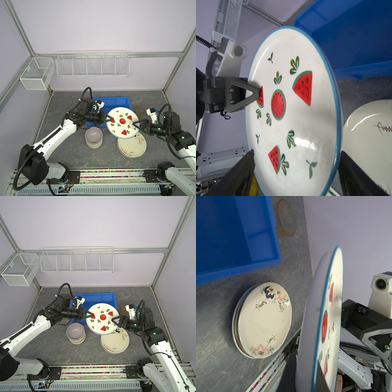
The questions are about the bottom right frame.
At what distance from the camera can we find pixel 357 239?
538mm

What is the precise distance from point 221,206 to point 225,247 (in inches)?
3.30

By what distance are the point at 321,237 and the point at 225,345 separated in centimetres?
58.8

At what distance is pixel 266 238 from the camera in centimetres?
27.6

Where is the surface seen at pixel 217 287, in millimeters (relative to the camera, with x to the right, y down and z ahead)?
(-168, -12, 264)

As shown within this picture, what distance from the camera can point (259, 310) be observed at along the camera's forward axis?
0.327 m

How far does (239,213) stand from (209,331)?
0.874ft

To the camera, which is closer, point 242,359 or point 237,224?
point 237,224

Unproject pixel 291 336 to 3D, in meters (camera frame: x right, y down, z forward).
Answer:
(-0.008, 0.170, 0.500)

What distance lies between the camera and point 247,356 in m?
0.297

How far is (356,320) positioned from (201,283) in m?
0.296

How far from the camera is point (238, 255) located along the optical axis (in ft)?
0.967

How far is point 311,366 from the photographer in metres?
0.061

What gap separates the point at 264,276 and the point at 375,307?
0.309m

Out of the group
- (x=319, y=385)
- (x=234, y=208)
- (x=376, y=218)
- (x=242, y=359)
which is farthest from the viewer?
(x=376, y=218)

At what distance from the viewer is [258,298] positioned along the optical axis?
323 mm

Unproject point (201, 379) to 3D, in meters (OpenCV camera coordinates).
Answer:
(-0.185, 0.159, 0.241)

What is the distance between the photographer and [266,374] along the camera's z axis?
387mm

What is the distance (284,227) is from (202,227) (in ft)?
0.576

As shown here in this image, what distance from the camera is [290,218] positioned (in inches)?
12.93

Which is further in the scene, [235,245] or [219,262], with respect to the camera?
[235,245]

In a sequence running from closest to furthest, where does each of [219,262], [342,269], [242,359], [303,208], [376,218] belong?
[342,269] < [219,262] < [242,359] < [376,218] < [303,208]

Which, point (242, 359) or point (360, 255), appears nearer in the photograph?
point (242, 359)
